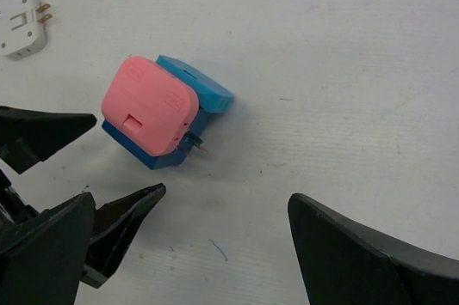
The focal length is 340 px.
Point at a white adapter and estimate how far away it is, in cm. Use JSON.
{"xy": [21, 16], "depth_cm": 36.2}
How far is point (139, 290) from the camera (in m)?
0.317
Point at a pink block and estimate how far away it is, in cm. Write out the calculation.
Pixel: (147, 102)
Endpoints: (112, 81), (185, 132)
Size in pixels = √((185 − 112)² + (132 − 81)²) = 89 px
Real size ≈ 6.7 cm
Distance = focal length × real size ÷ size in pixels = 340 × 6.7 ÷ 89 = 25.6 cm
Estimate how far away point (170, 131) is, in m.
0.233
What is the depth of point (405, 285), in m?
0.068
